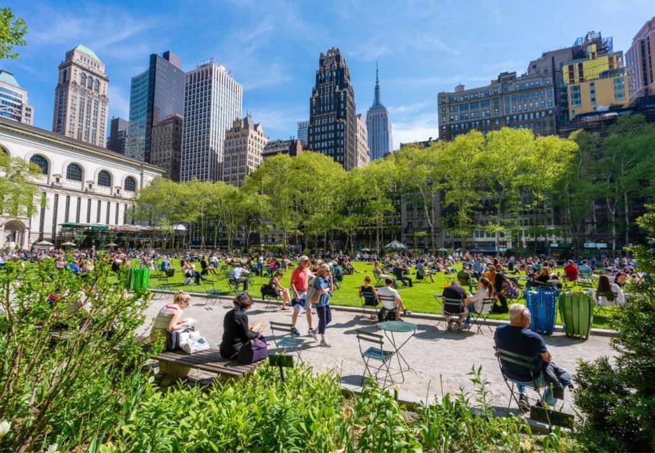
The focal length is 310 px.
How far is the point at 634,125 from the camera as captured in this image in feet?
157

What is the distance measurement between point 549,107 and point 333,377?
9673cm

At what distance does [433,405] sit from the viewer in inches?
153

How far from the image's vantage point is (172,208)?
194ft

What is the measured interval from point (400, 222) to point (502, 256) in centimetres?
3657

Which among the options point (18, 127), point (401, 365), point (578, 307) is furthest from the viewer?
point (18, 127)

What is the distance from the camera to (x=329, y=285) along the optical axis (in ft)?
26.6

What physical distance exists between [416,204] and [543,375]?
6018 cm

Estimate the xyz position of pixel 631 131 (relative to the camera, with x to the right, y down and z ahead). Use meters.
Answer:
(44.62, -13.92, 46.09)

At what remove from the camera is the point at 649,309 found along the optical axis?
248 cm

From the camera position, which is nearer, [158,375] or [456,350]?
[158,375]

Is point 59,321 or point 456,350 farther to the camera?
point 456,350

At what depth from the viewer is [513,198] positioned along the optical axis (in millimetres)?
41031

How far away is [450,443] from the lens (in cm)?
332

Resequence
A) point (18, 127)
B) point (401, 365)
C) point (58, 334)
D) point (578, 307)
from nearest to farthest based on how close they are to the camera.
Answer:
point (58, 334)
point (401, 365)
point (578, 307)
point (18, 127)

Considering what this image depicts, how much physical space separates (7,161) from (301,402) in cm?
5389

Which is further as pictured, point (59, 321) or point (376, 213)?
point (376, 213)

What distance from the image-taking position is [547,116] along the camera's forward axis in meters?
78.2

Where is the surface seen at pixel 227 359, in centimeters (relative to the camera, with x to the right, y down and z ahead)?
(-154, 206, 484)

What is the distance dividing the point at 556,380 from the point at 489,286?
4472 millimetres

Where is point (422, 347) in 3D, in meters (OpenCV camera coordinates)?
(2.19, 2.79, 7.23)

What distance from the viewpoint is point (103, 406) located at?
10.3ft

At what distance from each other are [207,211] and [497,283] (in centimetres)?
5941
